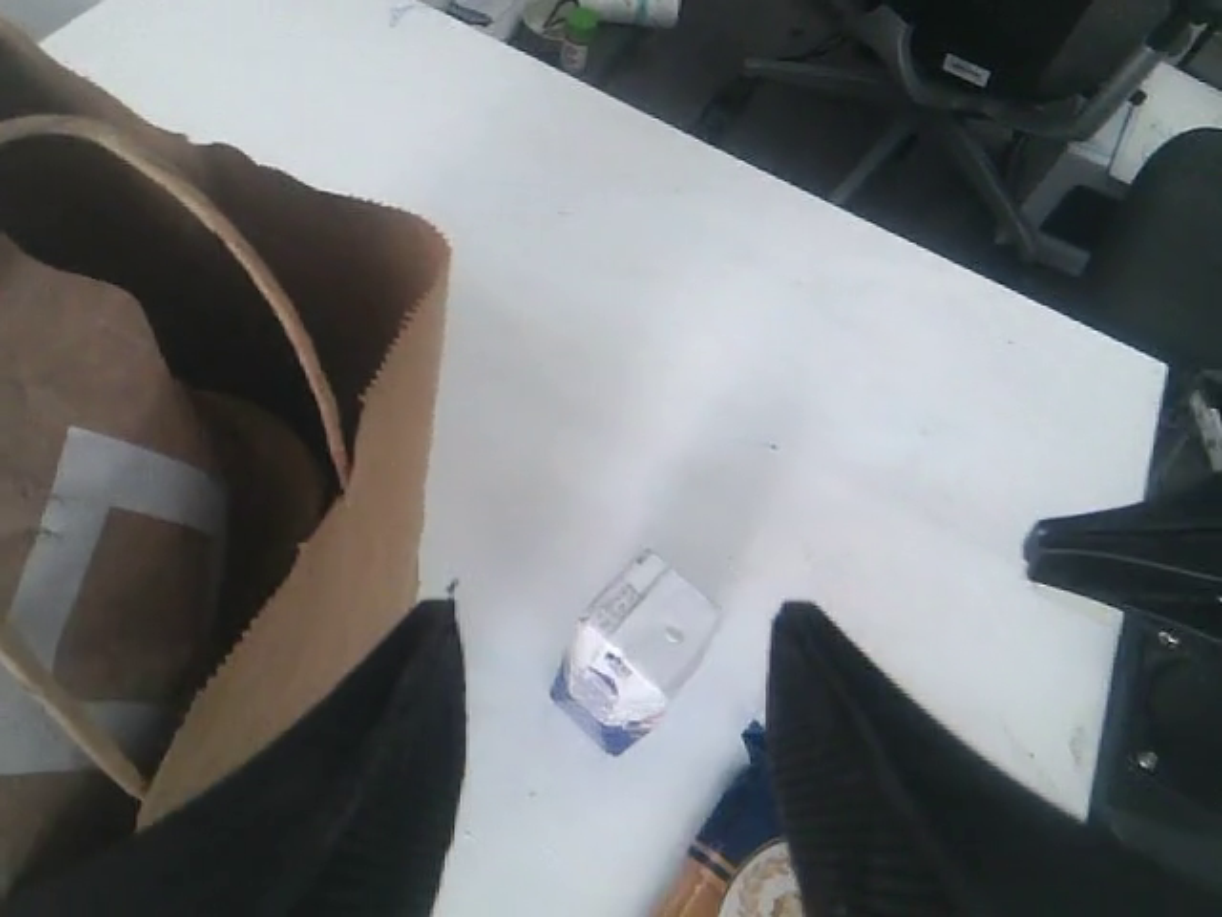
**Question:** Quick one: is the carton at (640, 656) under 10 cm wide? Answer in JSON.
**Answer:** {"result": true}

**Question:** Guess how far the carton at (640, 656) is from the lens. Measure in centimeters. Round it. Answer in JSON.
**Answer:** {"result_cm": 36}

